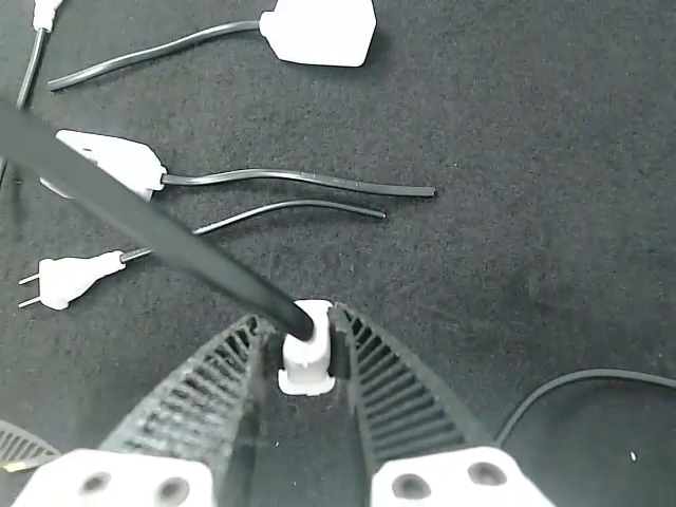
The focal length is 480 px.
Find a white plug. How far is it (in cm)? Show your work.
Position in the image: (307, 370)
Edges: (282, 347), (330, 347)
Size in pixels = 330 - 282 = 48 px
Real size ≈ 1.2 cm
Depth = focal length × real size / size in pixels = 480 × 1.2 / 48 = 12.0 cm
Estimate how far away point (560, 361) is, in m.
0.18
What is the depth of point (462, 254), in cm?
20.1
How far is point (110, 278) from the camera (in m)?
0.23
